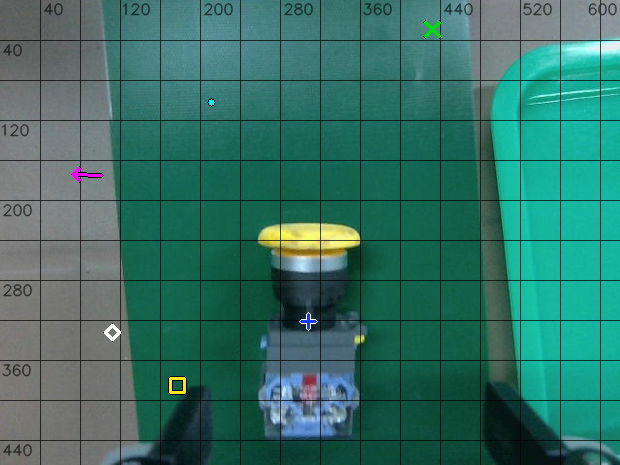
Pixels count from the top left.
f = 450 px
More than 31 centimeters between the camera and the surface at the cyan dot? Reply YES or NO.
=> NO
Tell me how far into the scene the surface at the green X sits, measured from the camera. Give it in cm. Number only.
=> 18.4
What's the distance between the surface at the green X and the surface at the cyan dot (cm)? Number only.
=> 9.6
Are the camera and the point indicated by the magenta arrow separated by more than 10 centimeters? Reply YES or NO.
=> YES
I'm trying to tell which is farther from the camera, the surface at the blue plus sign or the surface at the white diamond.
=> surface at the white diamond
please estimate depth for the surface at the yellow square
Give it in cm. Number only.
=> 18.3
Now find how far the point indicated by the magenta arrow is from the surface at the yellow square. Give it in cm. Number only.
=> 13.8
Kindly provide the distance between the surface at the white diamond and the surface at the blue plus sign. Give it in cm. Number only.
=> 14.3
